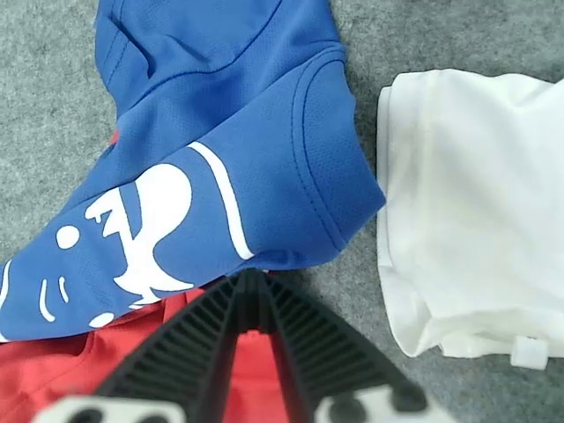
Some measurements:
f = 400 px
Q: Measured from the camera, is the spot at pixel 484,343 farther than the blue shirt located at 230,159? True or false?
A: True.
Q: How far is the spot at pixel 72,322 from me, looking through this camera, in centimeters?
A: 17.6 cm or so.
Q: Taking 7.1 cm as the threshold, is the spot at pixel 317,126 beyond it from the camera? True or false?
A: True.
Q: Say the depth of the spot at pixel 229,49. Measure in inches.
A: It's about 8.1 in away.
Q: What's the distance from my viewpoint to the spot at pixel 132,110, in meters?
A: 0.187 m or so.
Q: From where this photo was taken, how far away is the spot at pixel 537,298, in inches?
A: Around 6.8 in.
